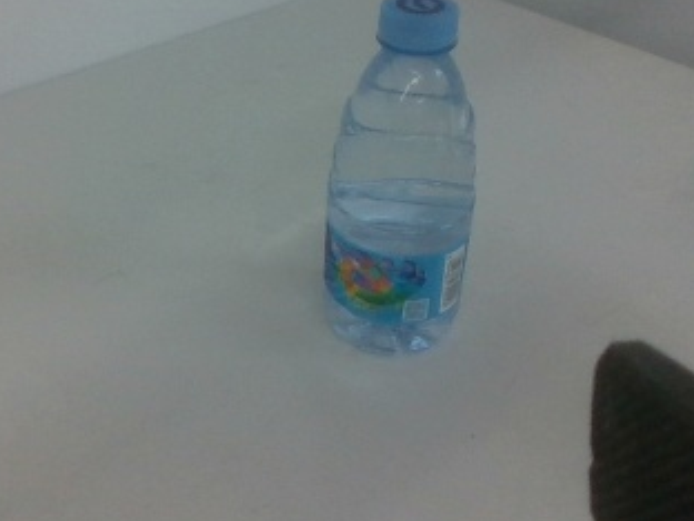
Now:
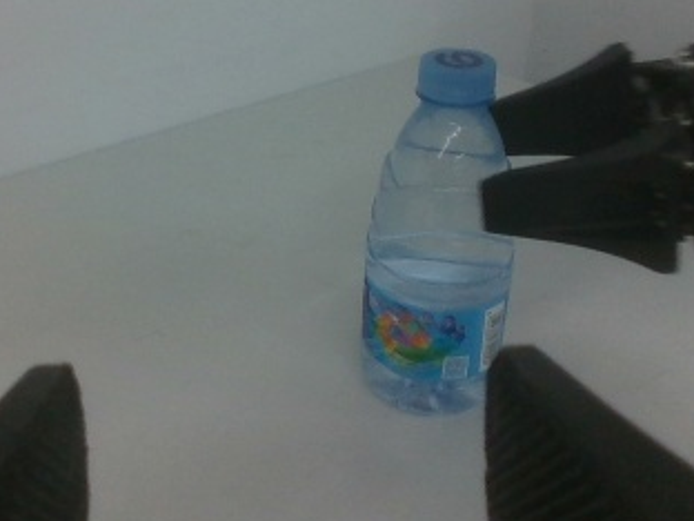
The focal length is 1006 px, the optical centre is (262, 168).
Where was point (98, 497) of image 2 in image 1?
[60, 449]
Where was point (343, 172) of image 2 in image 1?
[308, 97]
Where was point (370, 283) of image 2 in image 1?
[331, 228]
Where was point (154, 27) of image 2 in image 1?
out of view
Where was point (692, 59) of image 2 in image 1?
moved
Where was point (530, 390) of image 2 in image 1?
on the gripper
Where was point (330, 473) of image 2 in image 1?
[291, 418]
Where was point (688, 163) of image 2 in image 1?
moved
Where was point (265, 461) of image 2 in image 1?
[227, 407]
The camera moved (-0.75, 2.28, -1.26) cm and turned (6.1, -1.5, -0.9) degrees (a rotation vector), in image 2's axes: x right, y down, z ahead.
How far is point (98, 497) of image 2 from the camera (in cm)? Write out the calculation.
In image 1: (60, 449)
Lens distortion: small
Corrected for the turn = (60, 449) rotated by (-6.1, 1.5, 0.9) degrees = (75, 564)
Parallax in y = 564 − 497 = 67 px
Pixels from centre = 564 − 168 = 396 px
Depth = (focal length × move down − pixels from centre × move ahead) ÷ parallax = (1006 × 2.28 − 396 × (-1.26)) ÷ 67 = (2293.68 − (-498.96)) ÷ 67 = 2792.64 ÷ 67 = 41.7 cm
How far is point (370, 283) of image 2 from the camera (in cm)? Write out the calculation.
In image 1: (331, 228)
Lens distortion: small
Corrected for the turn = (331, 228) rotated by (-6.1, 1.5, 0.9) degrees = (357, 338)
Parallax in y = 338 − 283 = 55 px
Pixels from centre = 338 − 168 = 170 px
Depth = (focal length × move down − pixels from centre × move ahead) ÷ parallax = (1006 × 2.28 − 170 × (-1.26)) ÷ 55 = (2293.68 − (-214.2)) ÷ 55 = 2507.88 ÷ 55 = 45.6 cm
